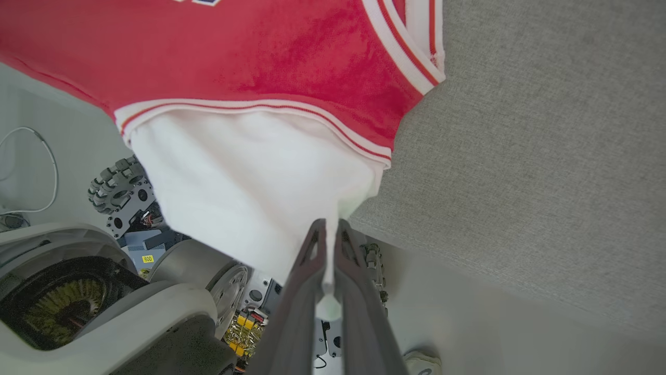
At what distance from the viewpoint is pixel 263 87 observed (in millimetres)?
158

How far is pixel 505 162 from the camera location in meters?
0.157

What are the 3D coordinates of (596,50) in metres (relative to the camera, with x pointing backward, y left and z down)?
(-0.131, -0.146, -0.075)

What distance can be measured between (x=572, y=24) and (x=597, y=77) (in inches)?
1.29

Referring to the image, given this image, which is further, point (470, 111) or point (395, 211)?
point (395, 211)

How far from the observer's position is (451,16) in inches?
5.66

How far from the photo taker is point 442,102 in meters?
0.157

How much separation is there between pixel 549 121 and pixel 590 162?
3.6 centimetres

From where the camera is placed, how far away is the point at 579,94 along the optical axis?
13.8 centimetres

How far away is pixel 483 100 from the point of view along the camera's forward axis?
0.151 metres

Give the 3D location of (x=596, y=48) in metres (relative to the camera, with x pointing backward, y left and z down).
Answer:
(-0.131, -0.145, -0.076)

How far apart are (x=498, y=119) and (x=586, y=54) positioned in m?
0.055

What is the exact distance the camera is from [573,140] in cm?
14.5

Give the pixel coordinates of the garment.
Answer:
[244, 177]

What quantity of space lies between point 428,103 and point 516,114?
0.168ft

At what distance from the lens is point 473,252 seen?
0.179 m
